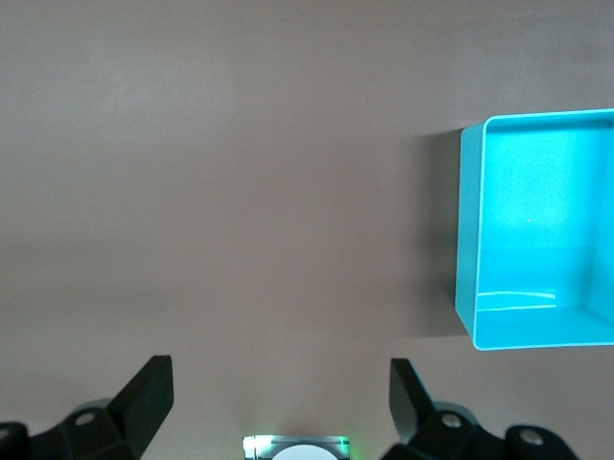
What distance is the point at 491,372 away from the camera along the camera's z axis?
650 mm

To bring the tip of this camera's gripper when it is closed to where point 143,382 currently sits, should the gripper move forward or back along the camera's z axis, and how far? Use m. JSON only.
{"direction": "back", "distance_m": 0.038}

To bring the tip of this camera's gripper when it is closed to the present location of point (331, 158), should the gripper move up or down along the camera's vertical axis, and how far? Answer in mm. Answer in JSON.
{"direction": "up", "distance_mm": 171}

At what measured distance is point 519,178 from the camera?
57.2 cm

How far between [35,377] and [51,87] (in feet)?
1.66

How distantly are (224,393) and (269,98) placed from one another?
0.51 meters

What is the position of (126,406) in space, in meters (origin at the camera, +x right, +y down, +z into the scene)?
(-0.056, 0.054, 0.113)

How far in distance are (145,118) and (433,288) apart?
1.735ft

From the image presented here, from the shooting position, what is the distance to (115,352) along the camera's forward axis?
653 mm

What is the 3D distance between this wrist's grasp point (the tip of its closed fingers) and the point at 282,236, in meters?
0.44

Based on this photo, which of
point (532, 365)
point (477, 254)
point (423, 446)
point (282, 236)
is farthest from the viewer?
point (532, 365)

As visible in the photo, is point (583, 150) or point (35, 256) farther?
point (35, 256)

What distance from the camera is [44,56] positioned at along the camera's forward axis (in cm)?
53.8

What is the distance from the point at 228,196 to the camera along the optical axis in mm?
584

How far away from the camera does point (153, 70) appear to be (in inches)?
21.29

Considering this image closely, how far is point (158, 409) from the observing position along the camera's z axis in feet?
0.45

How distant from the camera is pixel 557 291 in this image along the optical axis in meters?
0.61

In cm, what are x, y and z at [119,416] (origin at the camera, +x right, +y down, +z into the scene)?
(-5.8, 5.7, 11.3)

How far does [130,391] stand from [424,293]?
55.9 centimetres

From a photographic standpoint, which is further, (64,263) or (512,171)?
(64,263)

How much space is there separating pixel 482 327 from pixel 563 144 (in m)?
0.31

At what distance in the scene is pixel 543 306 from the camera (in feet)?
2.04

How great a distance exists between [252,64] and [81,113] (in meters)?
0.27

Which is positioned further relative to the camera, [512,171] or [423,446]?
[512,171]

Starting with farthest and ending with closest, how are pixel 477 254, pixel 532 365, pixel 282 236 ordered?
pixel 532 365, pixel 282 236, pixel 477 254

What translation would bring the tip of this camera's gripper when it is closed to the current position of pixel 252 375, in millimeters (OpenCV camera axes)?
(-90, 196, 495)

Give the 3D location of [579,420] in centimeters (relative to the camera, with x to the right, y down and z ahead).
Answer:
(49.2, 34.4, 67.0)
